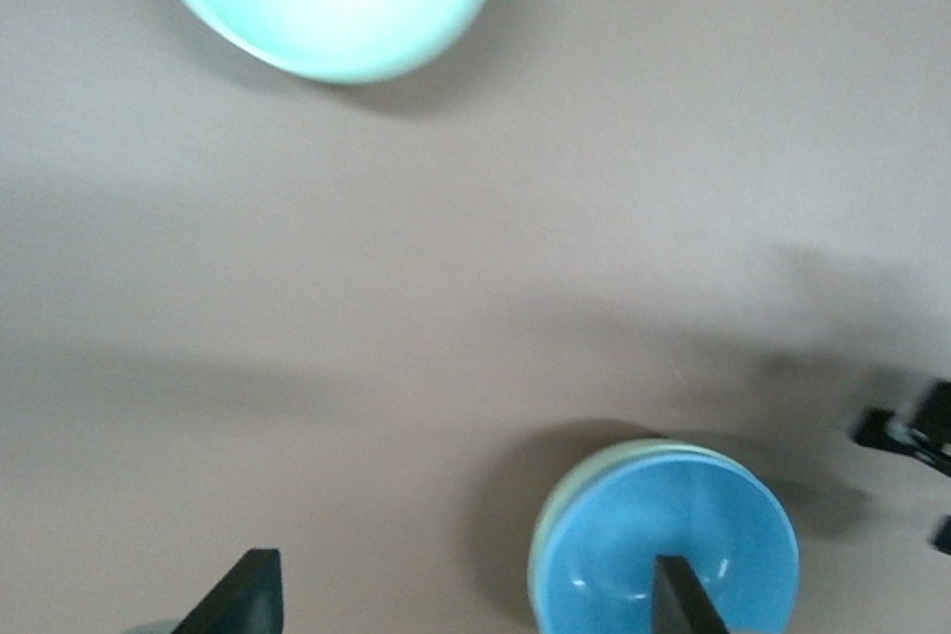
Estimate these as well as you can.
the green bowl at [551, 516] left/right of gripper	right
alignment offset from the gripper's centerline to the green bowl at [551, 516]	right 0.032 m, then down 0.035 m
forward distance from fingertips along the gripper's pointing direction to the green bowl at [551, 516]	0.152 m
